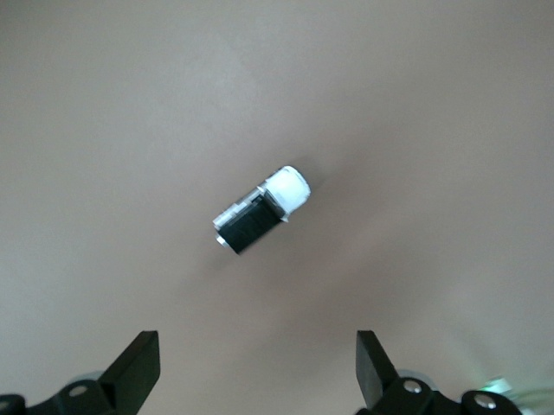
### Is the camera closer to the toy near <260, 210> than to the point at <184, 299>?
Yes.

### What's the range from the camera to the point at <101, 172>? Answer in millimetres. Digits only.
420

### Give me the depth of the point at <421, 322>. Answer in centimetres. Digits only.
50.7

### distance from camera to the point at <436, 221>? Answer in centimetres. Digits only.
46.9

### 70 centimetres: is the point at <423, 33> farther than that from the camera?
No.

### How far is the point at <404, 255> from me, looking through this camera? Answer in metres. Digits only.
0.479

